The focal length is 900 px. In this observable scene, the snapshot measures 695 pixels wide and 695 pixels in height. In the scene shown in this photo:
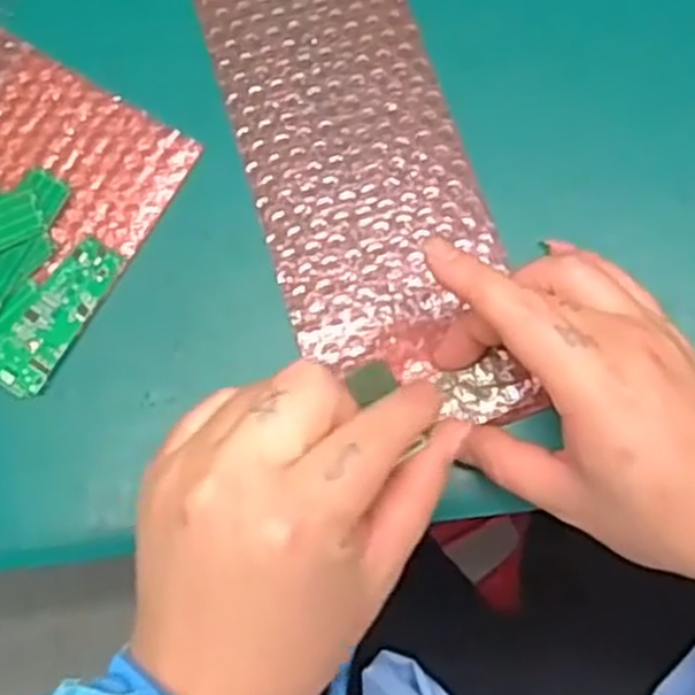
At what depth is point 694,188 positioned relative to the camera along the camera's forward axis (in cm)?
40.0

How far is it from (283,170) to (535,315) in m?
0.143

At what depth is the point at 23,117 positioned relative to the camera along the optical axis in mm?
408

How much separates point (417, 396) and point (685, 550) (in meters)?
0.112

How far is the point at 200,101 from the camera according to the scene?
405mm

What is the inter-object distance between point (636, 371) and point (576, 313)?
0.106 feet

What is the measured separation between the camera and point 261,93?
1.324 ft

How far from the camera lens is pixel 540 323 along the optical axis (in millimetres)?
316

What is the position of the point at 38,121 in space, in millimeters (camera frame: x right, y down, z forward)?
(-147, -108, 408)

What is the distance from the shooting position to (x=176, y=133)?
0.403m

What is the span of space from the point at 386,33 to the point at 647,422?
0.212 metres

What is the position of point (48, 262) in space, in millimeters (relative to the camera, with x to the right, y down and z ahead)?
(-135, -40, 396)

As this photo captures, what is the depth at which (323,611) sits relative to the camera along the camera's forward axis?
0.276 m

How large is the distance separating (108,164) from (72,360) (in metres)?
0.091

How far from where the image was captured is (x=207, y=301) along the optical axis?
0.395 meters

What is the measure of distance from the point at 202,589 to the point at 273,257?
164 millimetres

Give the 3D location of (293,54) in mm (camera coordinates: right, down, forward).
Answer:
(-26, -139, 406)

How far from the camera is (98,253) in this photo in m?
0.398
